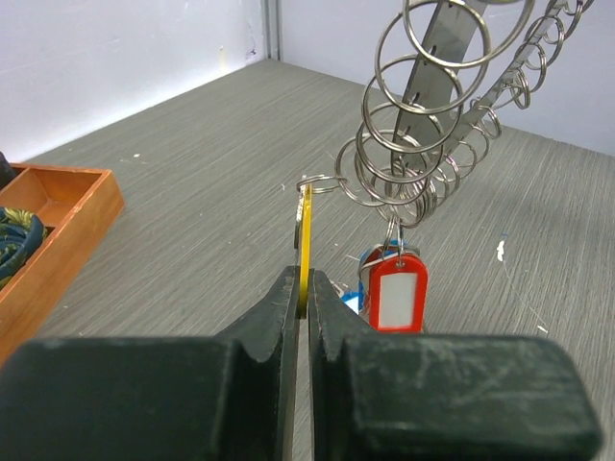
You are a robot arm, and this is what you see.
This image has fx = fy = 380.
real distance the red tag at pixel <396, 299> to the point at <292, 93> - 572 millimetres
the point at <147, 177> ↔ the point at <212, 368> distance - 479 millimetres
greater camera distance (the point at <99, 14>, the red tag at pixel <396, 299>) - the point at <99, 14>
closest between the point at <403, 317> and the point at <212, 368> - the point at <212, 368>
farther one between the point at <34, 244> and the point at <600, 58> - the point at <600, 58>
